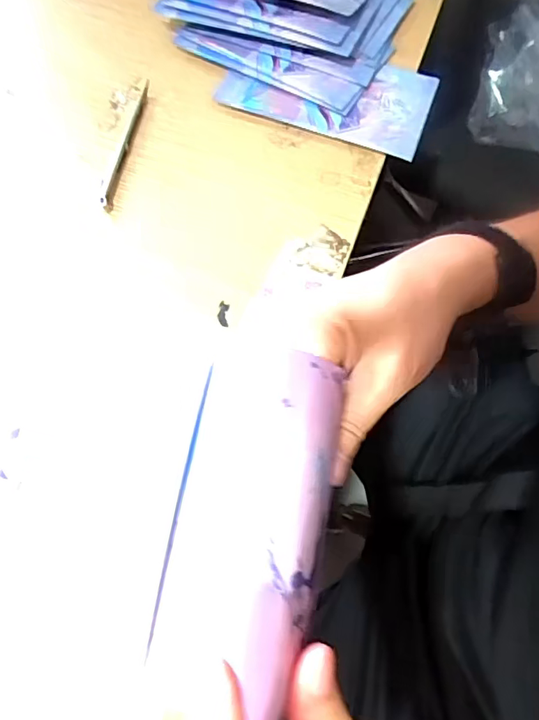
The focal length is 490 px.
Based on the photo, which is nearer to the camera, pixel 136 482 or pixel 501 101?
pixel 136 482

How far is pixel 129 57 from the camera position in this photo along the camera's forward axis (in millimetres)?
499

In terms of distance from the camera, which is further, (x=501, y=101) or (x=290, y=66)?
(x=501, y=101)

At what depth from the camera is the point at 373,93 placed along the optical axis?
48.1 centimetres

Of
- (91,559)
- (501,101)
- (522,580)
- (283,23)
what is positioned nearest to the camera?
(522,580)

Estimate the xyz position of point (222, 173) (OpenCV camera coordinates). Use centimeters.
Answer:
(-4.3, -17.0, 44.7)

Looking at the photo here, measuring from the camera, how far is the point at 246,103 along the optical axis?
469 millimetres

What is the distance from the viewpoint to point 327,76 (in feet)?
1.558

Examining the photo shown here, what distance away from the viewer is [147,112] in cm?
47.5

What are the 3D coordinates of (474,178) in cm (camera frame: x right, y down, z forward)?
(31.4, -27.8, 74.8)

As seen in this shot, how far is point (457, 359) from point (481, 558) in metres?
0.231

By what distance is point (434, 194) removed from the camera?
2.513ft

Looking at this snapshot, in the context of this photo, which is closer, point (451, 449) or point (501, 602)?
point (501, 602)

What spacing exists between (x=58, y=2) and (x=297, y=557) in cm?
63.3

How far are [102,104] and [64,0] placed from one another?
0.172m

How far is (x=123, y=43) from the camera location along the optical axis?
50.8 cm

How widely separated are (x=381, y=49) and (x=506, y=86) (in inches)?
12.79

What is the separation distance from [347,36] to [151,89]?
20.0 cm

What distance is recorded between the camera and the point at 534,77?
2.309 feet

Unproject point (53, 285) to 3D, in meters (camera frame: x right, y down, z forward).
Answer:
(-0.194, -0.067, 0.439)

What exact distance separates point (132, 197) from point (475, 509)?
1.367ft

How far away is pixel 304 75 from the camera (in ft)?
1.565

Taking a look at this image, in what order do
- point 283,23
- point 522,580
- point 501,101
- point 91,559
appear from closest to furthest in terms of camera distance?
point 522,580 → point 91,559 → point 283,23 → point 501,101
